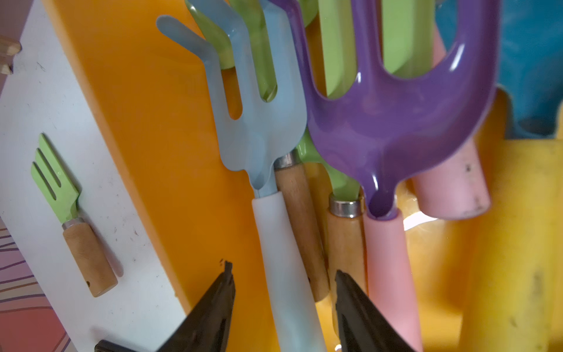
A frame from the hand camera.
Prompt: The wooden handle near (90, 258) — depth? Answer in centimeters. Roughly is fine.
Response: The wooden handle near (90, 258) sits about 22cm away.

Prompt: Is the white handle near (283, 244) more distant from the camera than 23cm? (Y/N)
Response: N.

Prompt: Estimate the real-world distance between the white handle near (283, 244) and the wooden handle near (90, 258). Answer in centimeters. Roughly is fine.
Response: Roughly 25cm in a straight line.

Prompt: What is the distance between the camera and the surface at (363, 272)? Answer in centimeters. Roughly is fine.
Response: 10cm or so.

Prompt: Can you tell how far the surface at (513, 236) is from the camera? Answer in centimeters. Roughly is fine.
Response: Around 7cm.

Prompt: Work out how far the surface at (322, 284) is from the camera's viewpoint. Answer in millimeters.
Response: The camera is 113mm from the surface at (322, 284).

